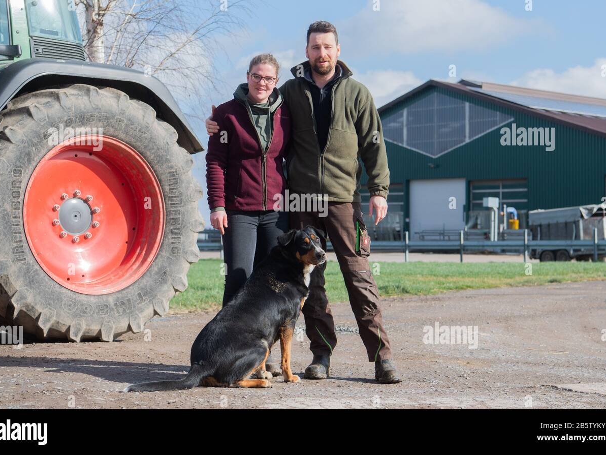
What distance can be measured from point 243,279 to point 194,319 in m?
3.64

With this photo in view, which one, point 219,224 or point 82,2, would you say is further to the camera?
point 82,2

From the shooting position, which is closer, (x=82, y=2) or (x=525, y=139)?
(x=82, y=2)

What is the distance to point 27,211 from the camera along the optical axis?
550cm

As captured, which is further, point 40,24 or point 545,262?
point 545,262

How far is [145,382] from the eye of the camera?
463 cm

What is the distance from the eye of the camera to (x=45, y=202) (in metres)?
5.65

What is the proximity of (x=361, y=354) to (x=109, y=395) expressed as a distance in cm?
274

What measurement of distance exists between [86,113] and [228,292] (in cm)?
177

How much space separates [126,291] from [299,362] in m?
1.44

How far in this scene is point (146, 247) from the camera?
6.24 m

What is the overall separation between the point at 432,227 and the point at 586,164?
31.4 feet

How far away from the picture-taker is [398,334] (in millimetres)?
7647

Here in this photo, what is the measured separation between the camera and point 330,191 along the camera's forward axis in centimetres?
526

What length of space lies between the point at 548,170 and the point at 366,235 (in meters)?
36.8

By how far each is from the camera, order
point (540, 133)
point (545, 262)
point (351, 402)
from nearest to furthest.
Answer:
point (351, 402) < point (545, 262) < point (540, 133)

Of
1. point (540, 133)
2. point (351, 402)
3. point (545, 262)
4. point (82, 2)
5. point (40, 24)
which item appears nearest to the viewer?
point (351, 402)

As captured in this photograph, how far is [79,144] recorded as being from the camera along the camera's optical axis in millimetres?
5823

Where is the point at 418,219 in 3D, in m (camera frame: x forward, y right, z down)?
(45.36, 6.77, -0.45)

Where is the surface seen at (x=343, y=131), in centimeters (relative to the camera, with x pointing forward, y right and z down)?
(527, 27, -65)

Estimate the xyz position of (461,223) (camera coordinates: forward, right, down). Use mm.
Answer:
(43495, 8877, -228)

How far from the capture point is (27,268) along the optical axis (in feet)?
17.6

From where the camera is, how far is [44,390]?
4.35m
